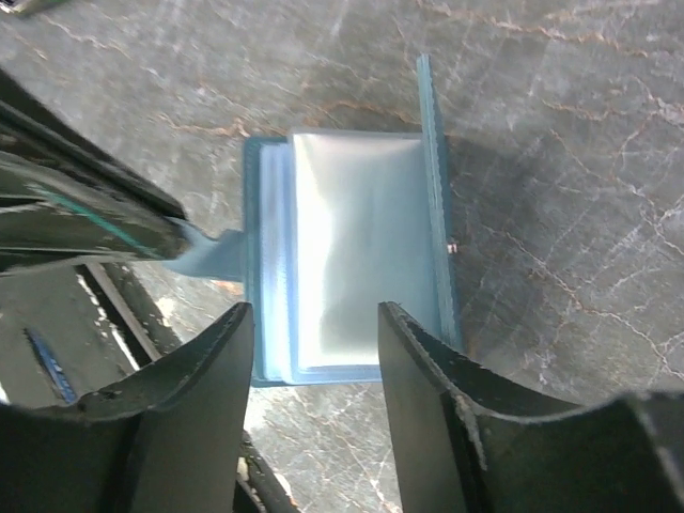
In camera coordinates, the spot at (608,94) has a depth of 17.2 centimetres.
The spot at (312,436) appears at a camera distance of 21.8 centimetres.
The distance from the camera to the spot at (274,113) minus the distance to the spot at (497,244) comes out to 4.8 centimetres.
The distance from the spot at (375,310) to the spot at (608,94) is 11.6 centimetres.
